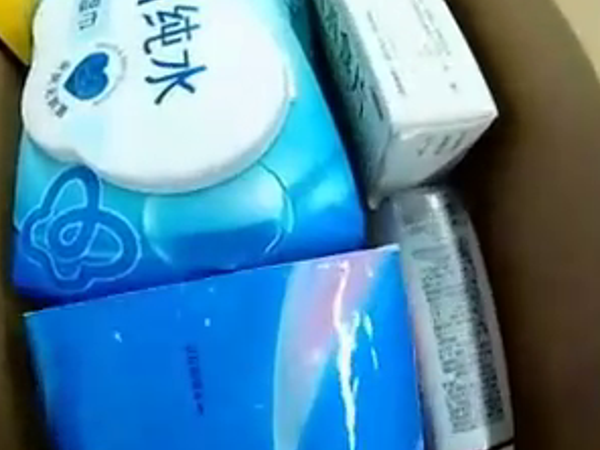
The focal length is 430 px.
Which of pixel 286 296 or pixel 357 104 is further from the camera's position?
pixel 357 104

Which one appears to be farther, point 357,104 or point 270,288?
point 357,104

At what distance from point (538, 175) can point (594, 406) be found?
0.055 m

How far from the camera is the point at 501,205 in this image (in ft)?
0.362

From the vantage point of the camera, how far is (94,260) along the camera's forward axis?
0.324 ft

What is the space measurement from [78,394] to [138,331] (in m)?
0.022

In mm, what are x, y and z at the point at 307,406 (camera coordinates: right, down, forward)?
(2, 38, 84)

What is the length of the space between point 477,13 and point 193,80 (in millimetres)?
77

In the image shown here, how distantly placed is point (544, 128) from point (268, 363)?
8.3 cm

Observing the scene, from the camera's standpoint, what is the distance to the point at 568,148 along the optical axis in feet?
0.264

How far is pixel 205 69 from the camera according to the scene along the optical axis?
0.321 feet

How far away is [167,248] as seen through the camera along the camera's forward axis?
0.099 metres

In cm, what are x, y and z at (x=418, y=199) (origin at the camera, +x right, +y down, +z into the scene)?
(3.5, -0.8, 12.3)

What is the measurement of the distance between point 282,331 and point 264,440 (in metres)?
0.024

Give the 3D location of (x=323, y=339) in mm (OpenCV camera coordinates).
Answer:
(5, 24, 87)

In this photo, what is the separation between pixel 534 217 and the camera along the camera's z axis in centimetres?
9.7

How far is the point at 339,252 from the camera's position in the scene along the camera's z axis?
103mm

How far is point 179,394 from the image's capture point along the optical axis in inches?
3.29

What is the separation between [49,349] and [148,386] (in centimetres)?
2.8

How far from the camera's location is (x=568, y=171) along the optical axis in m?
0.082
